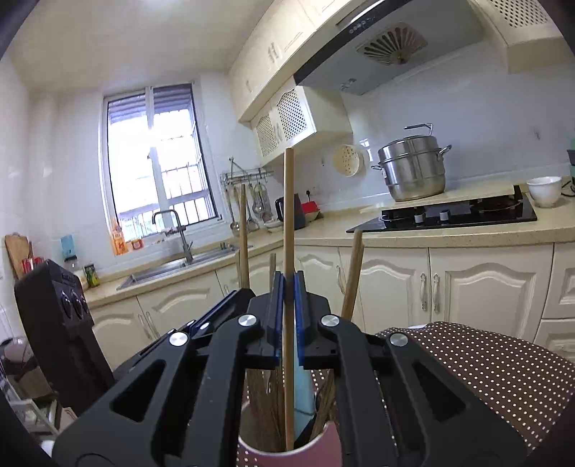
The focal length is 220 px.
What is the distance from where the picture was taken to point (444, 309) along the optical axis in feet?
1.748

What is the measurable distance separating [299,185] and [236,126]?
76.9 cm

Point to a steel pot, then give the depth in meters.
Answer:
(413, 169), 0.743 meters

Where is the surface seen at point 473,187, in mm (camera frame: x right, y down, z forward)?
(734, -137, 649)

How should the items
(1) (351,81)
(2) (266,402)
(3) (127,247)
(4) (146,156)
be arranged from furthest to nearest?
1. (4) (146,156)
2. (3) (127,247)
3. (1) (351,81)
4. (2) (266,402)

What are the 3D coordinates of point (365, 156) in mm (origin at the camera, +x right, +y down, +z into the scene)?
(492, -423, 1328)

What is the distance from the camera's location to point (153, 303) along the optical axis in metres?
0.853

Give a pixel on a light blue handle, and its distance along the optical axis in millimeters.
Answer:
(302, 388), 148 millimeters

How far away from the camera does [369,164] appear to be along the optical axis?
131.8cm

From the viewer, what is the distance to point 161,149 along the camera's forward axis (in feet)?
5.051

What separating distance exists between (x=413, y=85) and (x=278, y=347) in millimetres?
1308

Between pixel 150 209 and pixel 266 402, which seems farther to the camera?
pixel 150 209

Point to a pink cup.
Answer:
[288,454]

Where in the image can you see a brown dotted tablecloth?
(485, 363)

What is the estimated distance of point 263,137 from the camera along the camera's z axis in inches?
66.71

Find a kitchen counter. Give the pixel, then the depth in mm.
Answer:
(449, 234), 502 mm

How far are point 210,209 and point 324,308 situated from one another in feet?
5.793

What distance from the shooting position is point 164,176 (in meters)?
1.545

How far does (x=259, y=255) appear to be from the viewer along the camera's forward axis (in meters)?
1.165

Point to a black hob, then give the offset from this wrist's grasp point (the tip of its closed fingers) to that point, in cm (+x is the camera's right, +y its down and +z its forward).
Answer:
[449,216], offset (52.0, -5.5, 45.3)

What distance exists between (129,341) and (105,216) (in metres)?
0.904

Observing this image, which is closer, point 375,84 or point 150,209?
point 375,84

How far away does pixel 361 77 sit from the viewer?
970 mm
